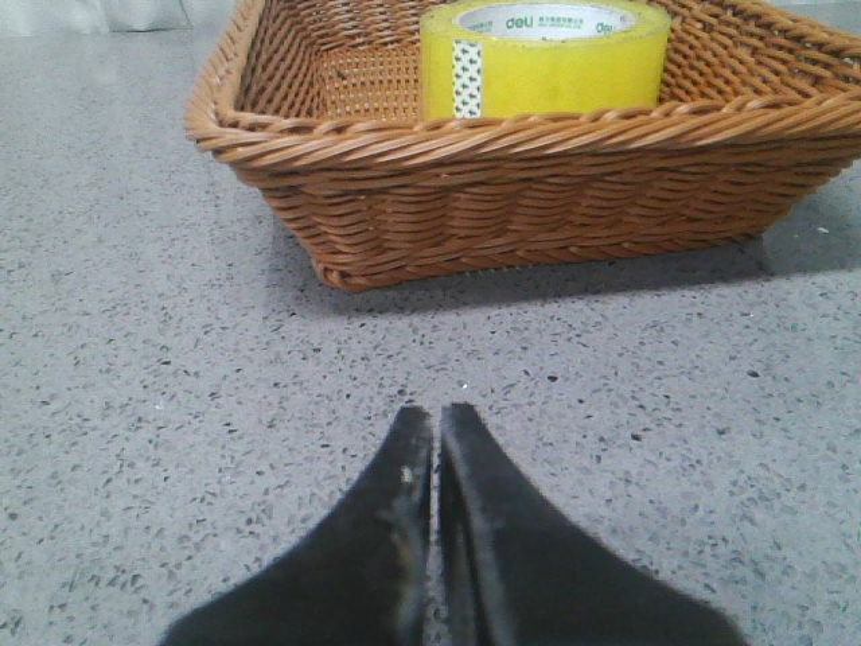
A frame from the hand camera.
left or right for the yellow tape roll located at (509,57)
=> right
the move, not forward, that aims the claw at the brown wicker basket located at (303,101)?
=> left by 6.0 centimetres / up by 4.6 centimetres
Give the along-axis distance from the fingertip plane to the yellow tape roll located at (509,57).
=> about 18.0 centimetres
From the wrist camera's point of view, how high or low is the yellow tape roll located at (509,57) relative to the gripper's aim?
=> up by 6.8 centimetres
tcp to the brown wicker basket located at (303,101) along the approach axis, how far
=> about 25.0 centimetres
